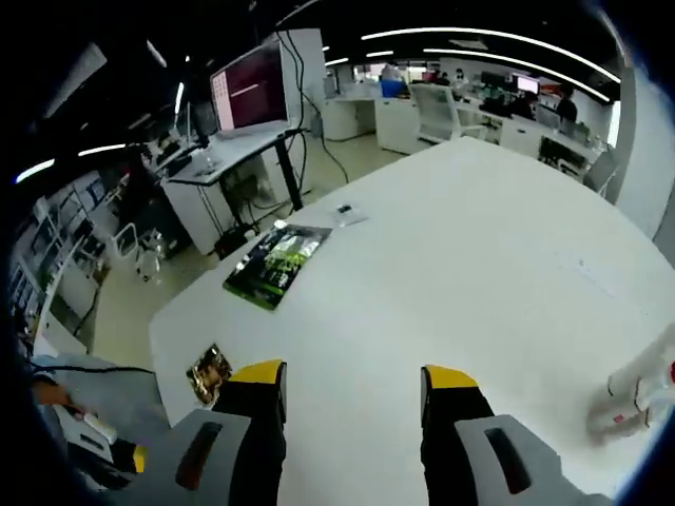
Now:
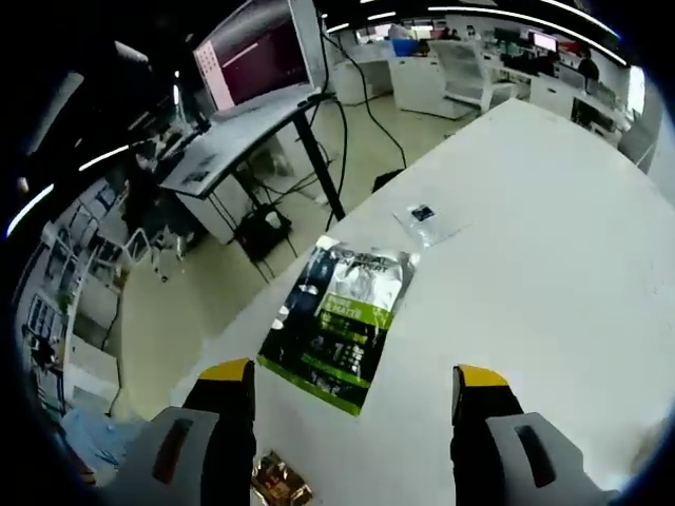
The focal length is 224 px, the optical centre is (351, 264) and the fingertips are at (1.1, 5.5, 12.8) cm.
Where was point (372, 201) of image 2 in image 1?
[316, 204]
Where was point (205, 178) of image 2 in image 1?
[210, 174]
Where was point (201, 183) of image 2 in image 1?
[209, 176]
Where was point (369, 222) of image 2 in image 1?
[311, 214]
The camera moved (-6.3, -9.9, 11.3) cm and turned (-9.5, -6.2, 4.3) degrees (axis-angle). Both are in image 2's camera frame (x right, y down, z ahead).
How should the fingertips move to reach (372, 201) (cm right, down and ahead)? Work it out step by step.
Match in image 1: (316, 204)
Lens distortion: too large to triangulate
Depth by eye: about 27.7 cm
Right of the camera: about 2.7 cm
Down from the camera: about -8.0 cm
From the fingertips = (right, down, depth) - fingertips = (2.7, -8.0, 27.7) - (1.1, 5.5, 12.8) = (1.6, -13.5, 14.9) cm
Between the fingers? no
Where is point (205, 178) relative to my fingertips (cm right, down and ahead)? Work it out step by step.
Match in image 1: (210, 174)
Lens distortion: too large to triangulate
Depth by eye: about 20.6 cm
Right of the camera: about -17.2 cm
Down from the camera: about -10.1 cm
From the fingertips = (right, down, depth) - fingertips = (-17.2, -10.1, 20.6) - (1.1, 5.5, 12.8) = (-18.3, -15.6, 7.8) cm
Between the fingers? no
